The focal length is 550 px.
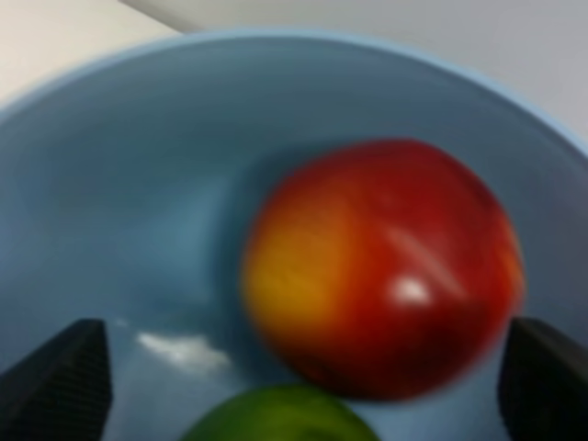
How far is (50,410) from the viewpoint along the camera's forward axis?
0.093 metres

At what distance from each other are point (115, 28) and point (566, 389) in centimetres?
26.2

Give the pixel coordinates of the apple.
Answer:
[381,266]

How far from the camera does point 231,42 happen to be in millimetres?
166

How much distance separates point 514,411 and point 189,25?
244mm

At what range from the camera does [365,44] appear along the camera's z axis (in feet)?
0.530

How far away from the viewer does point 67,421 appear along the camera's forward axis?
0.099 meters

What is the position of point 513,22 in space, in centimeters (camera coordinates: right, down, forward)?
(7.8, -7.1, 19.7)

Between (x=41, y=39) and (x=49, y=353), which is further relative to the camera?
(x=41, y=39)

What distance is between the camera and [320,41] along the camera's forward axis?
0.164 m

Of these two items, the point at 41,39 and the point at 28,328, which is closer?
the point at 28,328

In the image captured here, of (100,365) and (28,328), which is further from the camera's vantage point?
(28,328)

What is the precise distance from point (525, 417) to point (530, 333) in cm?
1.7

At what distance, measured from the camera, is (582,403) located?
92 millimetres

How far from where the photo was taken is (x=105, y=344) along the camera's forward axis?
11.7cm

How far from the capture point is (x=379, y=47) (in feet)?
0.529

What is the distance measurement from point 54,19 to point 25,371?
0.781 feet

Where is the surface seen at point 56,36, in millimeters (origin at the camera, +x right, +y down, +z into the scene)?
(-116, -92, 275)
